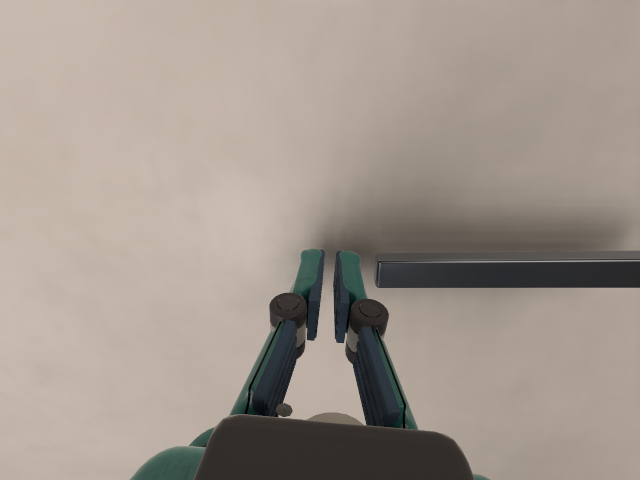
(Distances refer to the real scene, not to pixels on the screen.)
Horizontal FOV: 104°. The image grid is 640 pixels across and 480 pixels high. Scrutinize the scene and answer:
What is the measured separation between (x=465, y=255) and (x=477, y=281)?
1.5cm

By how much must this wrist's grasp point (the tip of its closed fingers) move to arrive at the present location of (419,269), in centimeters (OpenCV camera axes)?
(4.7, -0.8, -0.5)

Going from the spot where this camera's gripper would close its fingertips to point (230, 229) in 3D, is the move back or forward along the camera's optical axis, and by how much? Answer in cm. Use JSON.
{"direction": "forward", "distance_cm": 2.2}

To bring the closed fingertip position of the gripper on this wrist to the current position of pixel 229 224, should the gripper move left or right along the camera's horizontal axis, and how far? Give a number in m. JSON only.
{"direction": "left", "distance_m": 0.061}

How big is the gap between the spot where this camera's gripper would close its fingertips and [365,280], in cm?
4.3

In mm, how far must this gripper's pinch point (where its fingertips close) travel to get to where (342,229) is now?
35

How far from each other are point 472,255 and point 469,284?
0.016 m

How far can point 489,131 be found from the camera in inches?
4.87

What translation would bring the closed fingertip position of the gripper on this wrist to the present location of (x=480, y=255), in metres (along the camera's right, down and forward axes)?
(0.078, -0.015, -0.005)

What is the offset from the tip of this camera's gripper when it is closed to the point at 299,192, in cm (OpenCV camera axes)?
(-1.6, -5.0, 0.9)

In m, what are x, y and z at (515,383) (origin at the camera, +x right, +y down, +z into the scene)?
(0.161, 0.118, 0.206)

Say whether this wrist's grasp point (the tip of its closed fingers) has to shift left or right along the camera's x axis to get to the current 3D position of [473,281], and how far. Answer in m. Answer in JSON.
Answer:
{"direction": "right", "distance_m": 0.076}

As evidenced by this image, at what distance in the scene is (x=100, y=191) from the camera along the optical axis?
150mm

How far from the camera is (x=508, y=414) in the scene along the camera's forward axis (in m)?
0.225

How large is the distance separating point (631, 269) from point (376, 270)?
12.3cm

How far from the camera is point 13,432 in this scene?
292 millimetres

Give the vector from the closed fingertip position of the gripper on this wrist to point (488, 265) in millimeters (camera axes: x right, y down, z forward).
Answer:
(80, -10, -9)

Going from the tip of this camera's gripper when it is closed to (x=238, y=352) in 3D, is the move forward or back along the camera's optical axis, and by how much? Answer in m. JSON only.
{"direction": "forward", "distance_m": 0.073}

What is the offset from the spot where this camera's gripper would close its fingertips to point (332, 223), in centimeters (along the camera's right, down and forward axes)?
(0.3, -3.3, 1.6)

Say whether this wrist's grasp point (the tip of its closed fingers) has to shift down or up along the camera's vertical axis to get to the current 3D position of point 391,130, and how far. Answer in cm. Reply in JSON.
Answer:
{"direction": "up", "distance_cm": 7.8}
